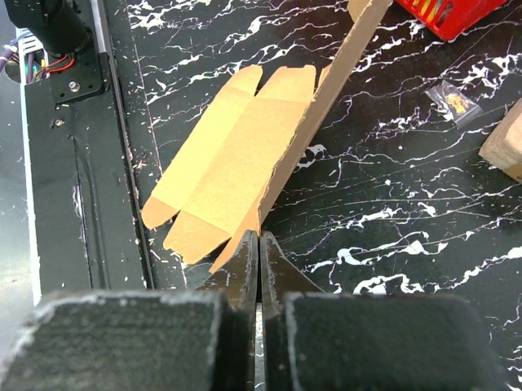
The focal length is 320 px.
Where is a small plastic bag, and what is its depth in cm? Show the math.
Position in the image: (461, 109)
Endpoints: (439, 86), (471, 120)
Span in the image = √((471 - 439)² + (120 - 86)²) = 47 px
Physical span ≈ 5.8 cm
Depth = focal length · physical span / span in the image = 320 · 5.8 / 47 = 39.5 cm
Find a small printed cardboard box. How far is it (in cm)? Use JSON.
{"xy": [225, 178], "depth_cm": 38.4}
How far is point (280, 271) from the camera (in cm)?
9.6
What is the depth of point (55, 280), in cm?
36.3
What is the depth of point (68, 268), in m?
0.366
